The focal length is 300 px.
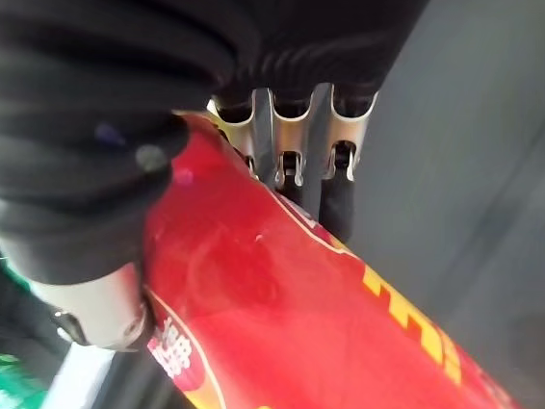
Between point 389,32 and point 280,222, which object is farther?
point 280,222

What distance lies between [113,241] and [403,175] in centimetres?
47.6

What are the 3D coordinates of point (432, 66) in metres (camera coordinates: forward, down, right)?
(0.472, -0.205, 0.239)

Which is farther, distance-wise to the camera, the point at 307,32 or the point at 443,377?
the point at 443,377

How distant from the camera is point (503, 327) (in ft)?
1.432

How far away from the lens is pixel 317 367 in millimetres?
89

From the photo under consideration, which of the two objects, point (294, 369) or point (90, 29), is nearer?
point (90, 29)

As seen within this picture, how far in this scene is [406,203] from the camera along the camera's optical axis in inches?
18.65

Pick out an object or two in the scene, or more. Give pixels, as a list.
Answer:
- red can [298,344]

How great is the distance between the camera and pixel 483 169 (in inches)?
17.77

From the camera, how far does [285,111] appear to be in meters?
0.119

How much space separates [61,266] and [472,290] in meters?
0.521

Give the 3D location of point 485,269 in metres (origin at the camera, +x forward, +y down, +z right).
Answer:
(0.445, 0.094, 0.304)

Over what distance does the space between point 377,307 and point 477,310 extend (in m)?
0.441

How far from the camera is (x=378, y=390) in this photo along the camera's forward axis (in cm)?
9.1

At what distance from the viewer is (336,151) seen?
0.427ft

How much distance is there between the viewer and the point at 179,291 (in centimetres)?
8.8

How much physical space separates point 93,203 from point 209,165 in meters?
0.046
